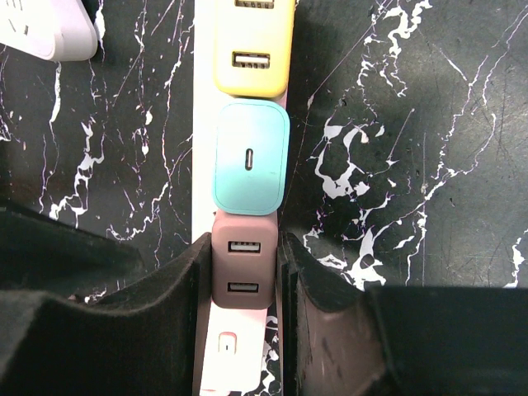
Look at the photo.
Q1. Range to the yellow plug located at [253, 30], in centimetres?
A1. About 10.3 centimetres

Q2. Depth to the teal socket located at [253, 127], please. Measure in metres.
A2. About 0.114 metres

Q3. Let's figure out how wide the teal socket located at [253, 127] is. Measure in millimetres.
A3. About 25 millimetres

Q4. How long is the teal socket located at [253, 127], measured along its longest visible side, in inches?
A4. About 1.6 inches

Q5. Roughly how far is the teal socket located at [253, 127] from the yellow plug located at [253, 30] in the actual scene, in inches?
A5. About 1.2 inches

